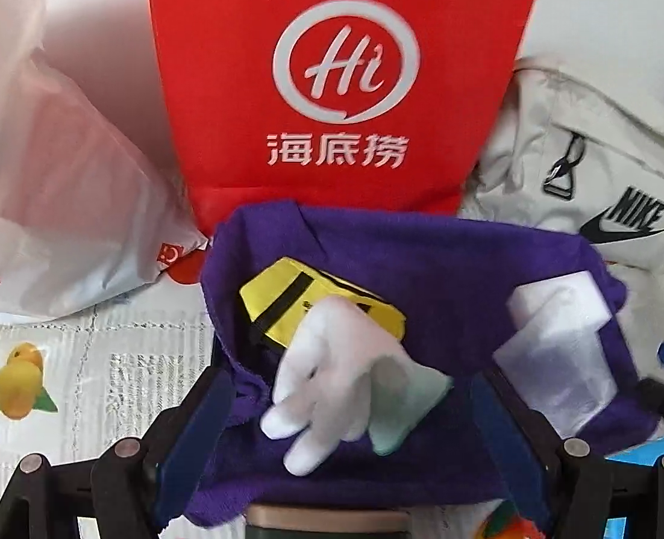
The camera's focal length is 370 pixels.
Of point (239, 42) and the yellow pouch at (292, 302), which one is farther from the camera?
The yellow pouch at (292, 302)

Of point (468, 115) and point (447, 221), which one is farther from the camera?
Point (447, 221)

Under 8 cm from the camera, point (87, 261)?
Nope

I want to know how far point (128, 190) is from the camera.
22.6 cm

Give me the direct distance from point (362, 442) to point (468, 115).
22.8 cm

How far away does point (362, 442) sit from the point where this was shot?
21.3 cm

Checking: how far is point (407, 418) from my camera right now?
20.8 cm

